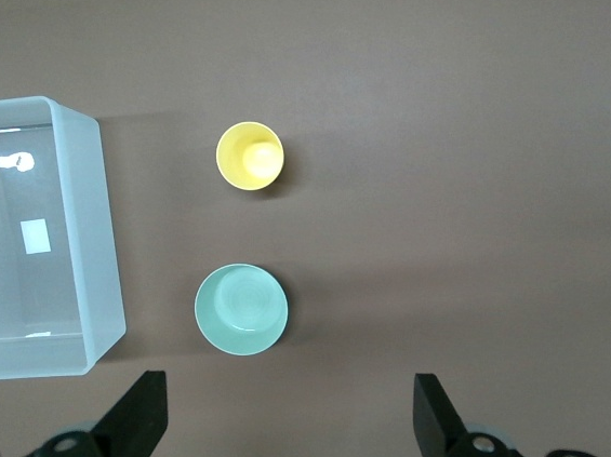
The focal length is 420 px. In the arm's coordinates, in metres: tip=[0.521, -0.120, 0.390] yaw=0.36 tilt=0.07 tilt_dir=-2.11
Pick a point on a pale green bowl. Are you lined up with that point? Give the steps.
Pale green bowl: at (242, 308)
Spot straight below the gripper: (328, 229)
Error right in the image: about -0.119 m
Error up in the image: about -0.108 m
Image right, in the arm's axes = (cos(yaw), sin(yaw)) = (cos(0.36), sin(0.36)) = (0.936, 0.352)
Image up, in the arm's axes = (-sin(yaw), cos(yaw)) = (-0.352, 0.936)
Move = error right * image right + error up * image up = -0.119 * (0.936, 0.352) + (-0.108) * (-0.352, 0.936) = (-0.073, -0.143) m
Goal = tip + move = (0.521, -0.120) + (-0.073, -0.143) = (0.448, -0.263) m
Distance to move = sqrt((-0.073)^2 + (-0.143)^2) = 0.161 m
Lined up (within 0.02 m)? 0.161 >= 0.02, so no
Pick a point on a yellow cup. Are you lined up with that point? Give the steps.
Yellow cup: at (251, 156)
Spot straight below the gripper: (328, 229)
Error right in the image: about -0.099 m
Error up in the image: about 0.098 m
Image right, in the arm's axes = (cos(yaw), sin(yaw)) = (cos(0.36), sin(0.36)) = (0.936, 0.352)
Image up, in the arm's axes = (-sin(yaw), cos(yaw)) = (-0.352, 0.936)
Move = error right * image right + error up * image up = -0.099 * (0.936, 0.352) + 0.098 * (-0.352, 0.936) = (-0.127, 0.057) m
Goal = tip + move = (0.521, -0.120) + (-0.127, 0.057) = (0.394, -0.063) m
Distance to move = sqrt((-0.127)^2 + 0.057^2) = 0.139 m
Lined up (within 0.02 m)? 0.139 >= 0.02, so no
